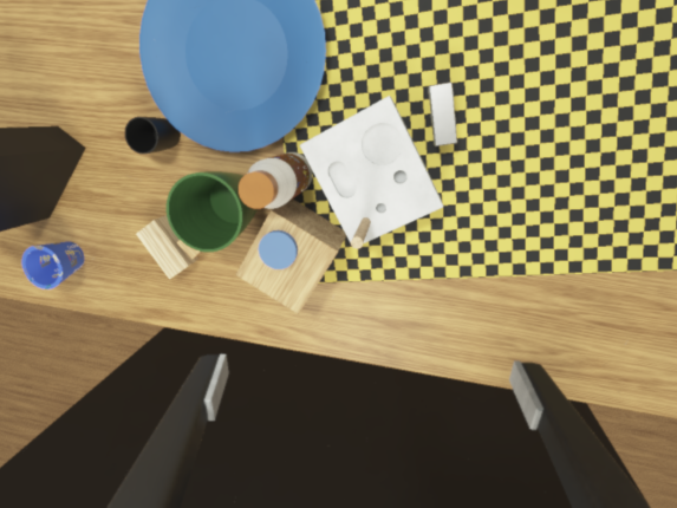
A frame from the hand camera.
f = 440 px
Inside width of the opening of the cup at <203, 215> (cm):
7
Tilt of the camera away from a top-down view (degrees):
20
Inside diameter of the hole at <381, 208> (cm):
1
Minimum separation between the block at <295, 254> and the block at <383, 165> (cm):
1
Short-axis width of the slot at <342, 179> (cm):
2
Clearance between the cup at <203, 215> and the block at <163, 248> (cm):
5
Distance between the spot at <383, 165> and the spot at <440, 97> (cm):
8
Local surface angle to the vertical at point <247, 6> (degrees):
90
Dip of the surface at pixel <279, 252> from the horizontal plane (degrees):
0
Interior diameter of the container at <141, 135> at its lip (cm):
3
